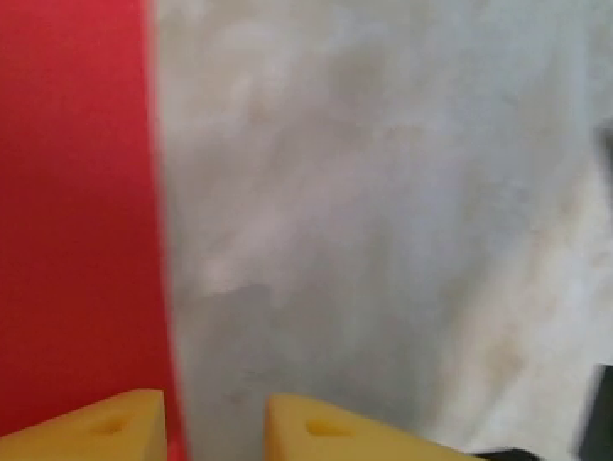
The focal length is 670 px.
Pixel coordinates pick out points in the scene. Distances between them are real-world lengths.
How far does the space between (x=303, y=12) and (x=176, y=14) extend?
3.3 cm

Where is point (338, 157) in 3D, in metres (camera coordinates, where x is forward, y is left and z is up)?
(0.144, -0.007, 0.016)

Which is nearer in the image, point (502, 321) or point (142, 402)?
point (142, 402)

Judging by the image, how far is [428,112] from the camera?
17.1cm

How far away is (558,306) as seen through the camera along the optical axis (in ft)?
0.843

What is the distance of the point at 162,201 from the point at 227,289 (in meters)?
0.023

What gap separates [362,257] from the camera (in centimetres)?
15.5

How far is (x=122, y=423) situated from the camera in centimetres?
7.9

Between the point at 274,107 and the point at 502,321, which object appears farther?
the point at 502,321

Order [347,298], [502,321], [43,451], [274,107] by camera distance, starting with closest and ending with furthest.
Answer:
[43,451] < [274,107] < [347,298] < [502,321]

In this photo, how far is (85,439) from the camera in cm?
7.4

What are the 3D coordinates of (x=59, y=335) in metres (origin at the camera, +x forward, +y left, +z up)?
(0.096, 0.037, -0.016)

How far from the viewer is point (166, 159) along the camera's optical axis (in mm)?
107

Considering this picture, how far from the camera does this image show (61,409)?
97 mm

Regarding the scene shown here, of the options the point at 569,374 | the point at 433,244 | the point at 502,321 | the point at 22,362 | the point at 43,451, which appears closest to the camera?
the point at 43,451

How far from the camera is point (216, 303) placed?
0.394 feet

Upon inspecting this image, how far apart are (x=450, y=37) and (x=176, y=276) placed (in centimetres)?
10.4

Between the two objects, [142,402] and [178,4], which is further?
[178,4]

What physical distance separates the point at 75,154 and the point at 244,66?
37 millimetres

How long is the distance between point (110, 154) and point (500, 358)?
16.0 cm

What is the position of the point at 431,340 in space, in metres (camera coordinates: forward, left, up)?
(0.185, -0.032, -0.029)

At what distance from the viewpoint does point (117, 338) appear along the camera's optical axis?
0.340 ft

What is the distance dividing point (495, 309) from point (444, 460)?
0.479 ft
